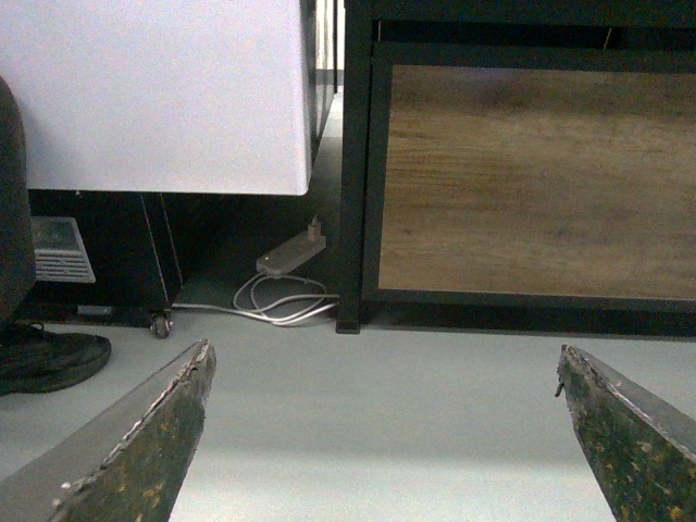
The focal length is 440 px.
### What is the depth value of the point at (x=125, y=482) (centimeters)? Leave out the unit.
6.7

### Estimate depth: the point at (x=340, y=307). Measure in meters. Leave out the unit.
0.869

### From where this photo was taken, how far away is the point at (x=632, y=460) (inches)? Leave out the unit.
3.0

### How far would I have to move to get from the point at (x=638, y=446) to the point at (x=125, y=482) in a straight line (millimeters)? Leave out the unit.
86

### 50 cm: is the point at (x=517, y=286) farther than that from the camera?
yes

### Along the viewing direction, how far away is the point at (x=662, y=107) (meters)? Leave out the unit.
0.659

